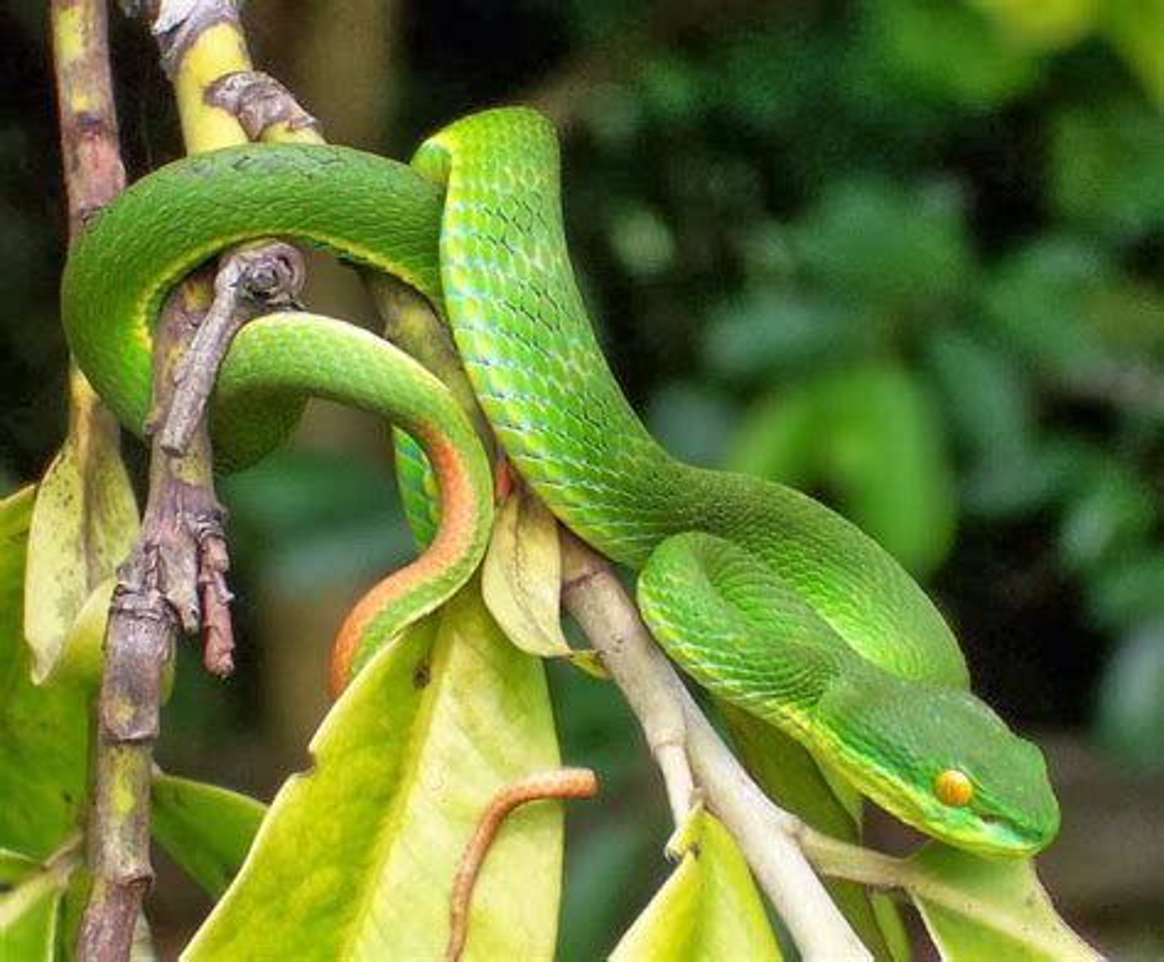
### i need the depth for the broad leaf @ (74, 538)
Roughly 0.438 meters

